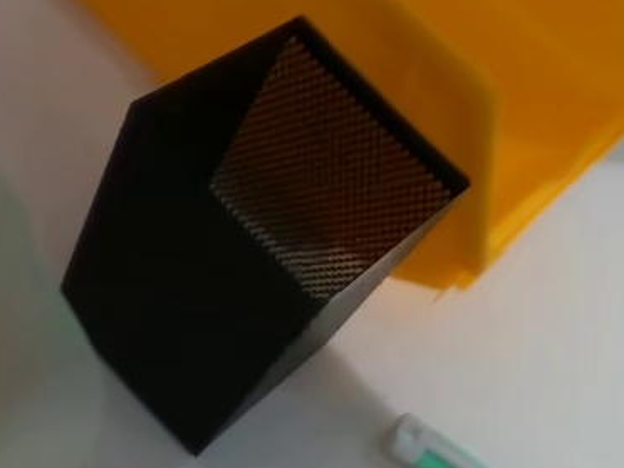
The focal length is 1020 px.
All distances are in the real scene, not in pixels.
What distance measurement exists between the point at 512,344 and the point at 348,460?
121 millimetres

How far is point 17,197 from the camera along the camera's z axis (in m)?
0.40

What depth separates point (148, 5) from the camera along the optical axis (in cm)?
45.0

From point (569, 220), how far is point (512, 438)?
0.527ft

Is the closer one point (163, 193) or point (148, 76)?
point (163, 193)

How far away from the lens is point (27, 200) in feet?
1.32

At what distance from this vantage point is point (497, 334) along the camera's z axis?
47.7 centimetres

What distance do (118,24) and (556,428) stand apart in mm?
269

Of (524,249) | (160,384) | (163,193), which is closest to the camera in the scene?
(163,193)

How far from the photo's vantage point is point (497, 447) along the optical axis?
0.43 meters

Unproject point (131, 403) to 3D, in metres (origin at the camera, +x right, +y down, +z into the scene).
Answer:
(-0.065, 0.062, 0.366)

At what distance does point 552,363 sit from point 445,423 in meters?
0.08

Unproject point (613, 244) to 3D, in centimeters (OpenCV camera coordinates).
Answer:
(16.2, 0.6, 56.3)

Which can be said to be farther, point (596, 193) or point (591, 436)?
point (596, 193)

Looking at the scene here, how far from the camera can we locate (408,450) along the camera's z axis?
0.40 m

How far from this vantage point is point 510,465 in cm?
43.0

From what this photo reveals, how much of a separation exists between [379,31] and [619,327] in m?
0.23

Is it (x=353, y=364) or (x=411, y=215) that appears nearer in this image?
(x=411, y=215)

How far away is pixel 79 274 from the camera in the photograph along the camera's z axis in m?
0.35

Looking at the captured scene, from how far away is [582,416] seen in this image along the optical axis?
0.47m

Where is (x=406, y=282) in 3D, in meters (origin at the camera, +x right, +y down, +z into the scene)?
(0.044, 0.022, 0.471)

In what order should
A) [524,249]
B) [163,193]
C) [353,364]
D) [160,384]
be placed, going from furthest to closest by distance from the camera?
[524,249] > [353,364] > [160,384] > [163,193]

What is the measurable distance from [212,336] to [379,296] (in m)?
0.15
